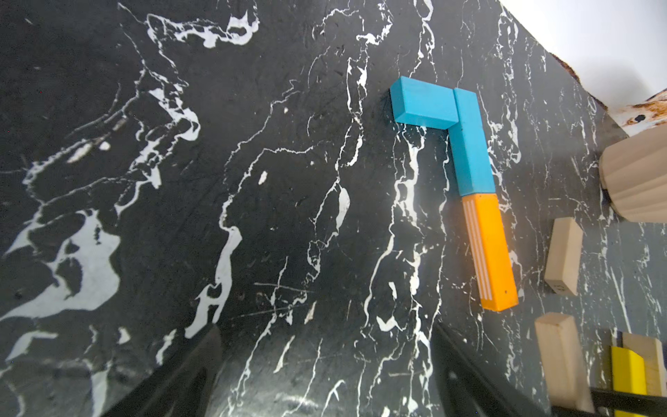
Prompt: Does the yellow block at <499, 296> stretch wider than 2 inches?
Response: No

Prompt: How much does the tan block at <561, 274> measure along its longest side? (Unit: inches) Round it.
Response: 3 inches

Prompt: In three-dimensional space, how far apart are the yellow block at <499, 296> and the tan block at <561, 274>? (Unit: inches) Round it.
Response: 4 inches

